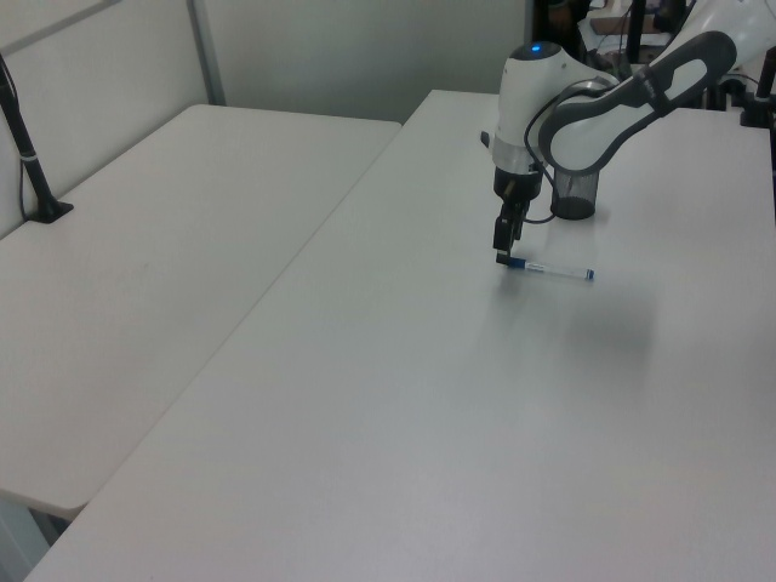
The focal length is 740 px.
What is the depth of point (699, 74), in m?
0.878
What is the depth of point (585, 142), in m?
0.946
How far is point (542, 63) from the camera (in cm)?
99.9
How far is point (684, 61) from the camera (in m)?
0.875
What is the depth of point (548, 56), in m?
0.999
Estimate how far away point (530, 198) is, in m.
1.141
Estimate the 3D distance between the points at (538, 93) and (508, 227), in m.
0.210
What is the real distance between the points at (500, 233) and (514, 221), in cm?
3.6
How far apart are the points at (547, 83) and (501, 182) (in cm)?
17.5
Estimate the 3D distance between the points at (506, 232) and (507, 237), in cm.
0.9
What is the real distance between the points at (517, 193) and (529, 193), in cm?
1.9
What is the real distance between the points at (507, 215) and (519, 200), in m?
0.030
